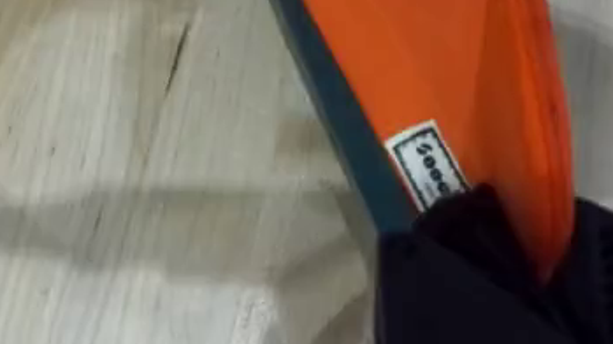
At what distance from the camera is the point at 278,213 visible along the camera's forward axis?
0.817 feet

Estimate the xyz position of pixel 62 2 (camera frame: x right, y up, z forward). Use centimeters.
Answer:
(-9.4, 6.6, 25.7)

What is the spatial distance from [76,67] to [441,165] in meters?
0.151

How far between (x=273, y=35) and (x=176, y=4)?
0.040 meters

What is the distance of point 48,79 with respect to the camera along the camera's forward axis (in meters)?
0.251

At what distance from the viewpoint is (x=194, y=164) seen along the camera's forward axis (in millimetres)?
250

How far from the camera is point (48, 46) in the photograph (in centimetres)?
25.3

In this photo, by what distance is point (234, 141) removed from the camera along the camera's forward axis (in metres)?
0.252

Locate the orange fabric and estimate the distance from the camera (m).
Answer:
(410, 14), 0.176 m

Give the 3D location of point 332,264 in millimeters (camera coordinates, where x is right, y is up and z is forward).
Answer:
(11, -35, 247)

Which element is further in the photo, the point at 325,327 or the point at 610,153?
the point at 610,153

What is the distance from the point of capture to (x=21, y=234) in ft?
0.788

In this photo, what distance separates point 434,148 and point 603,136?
0.129 m

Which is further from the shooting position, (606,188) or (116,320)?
(606,188)

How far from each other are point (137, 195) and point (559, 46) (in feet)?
0.614

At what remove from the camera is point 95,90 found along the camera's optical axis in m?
0.251

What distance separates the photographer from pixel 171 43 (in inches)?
10.13

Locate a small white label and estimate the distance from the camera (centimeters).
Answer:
(425, 167), 17.9 centimeters
